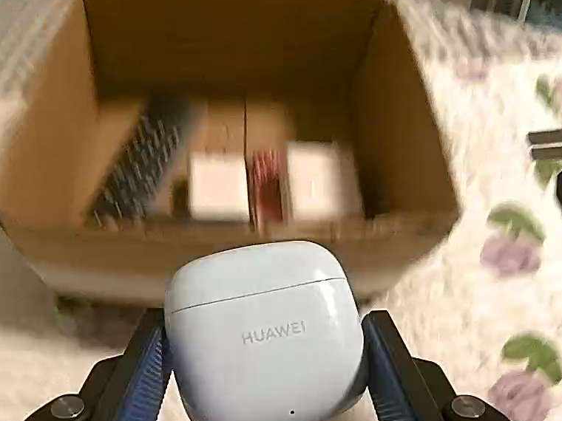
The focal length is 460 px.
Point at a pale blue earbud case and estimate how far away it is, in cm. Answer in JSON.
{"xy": [265, 343], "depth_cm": 9.3}
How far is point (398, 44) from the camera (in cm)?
26.8
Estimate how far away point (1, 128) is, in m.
0.327
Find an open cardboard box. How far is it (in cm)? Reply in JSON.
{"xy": [208, 47], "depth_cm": 32.5}
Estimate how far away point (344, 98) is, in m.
0.370
